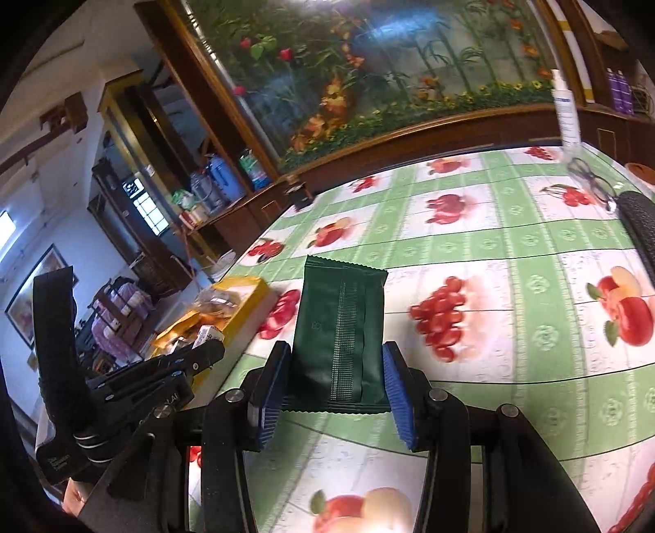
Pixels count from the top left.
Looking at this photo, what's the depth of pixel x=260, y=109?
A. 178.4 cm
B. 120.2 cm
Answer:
B.
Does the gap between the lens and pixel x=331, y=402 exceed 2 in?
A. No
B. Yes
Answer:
B.
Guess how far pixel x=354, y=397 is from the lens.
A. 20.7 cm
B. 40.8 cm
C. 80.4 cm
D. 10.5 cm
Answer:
D.
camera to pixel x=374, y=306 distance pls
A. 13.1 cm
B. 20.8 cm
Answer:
A.
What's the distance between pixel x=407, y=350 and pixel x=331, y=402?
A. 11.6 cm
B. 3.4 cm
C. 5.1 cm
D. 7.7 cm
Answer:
A.
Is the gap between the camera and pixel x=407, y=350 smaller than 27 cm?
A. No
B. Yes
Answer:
B.
